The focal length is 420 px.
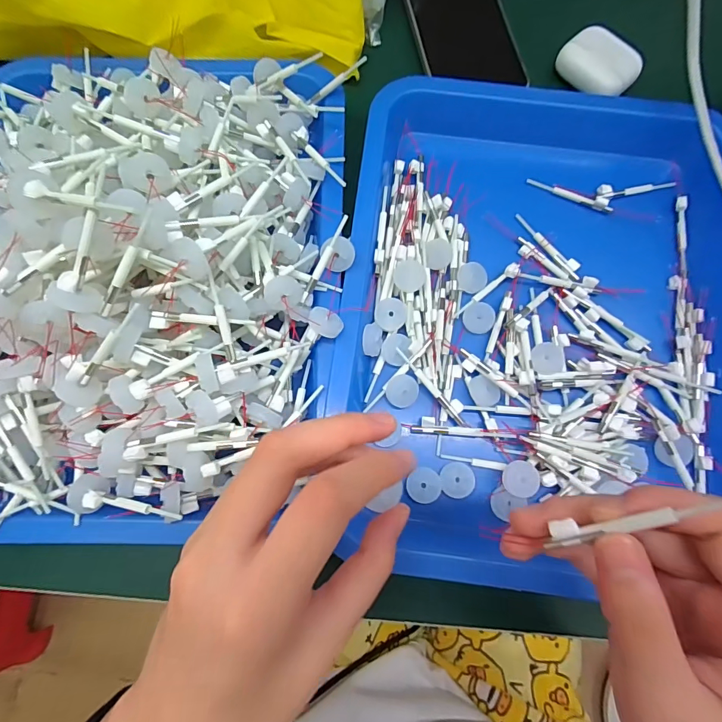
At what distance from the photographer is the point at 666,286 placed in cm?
29.2

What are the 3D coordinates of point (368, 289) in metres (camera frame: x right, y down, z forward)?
(0.005, -0.046, 0.269)

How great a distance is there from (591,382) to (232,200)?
0.247 meters

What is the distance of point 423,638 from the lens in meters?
0.428

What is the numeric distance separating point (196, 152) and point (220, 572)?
230 mm

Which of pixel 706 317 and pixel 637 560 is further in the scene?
pixel 706 317

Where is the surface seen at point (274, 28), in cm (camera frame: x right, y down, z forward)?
(-6.8, -26.3, 32.8)

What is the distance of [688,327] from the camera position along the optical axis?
279mm

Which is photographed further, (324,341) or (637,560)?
(324,341)

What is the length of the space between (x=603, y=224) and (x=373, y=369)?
7.85 inches

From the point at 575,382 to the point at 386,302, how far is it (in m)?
0.131

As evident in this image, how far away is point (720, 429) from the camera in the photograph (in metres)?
0.259

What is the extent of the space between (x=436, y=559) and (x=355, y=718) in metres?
0.219

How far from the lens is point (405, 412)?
27.5 centimetres

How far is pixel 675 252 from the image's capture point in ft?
0.973

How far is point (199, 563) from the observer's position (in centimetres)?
13.0

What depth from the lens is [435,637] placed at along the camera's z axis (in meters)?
0.426

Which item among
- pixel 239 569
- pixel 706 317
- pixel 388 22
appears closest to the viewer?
pixel 239 569

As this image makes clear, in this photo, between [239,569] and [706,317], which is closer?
[239,569]

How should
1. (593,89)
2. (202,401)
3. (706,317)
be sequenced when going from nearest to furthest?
(202,401), (706,317), (593,89)

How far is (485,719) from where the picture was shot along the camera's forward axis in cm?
36.4

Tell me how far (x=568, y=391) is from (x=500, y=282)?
3.33 inches

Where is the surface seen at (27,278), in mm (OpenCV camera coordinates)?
(-158, -39, 197)
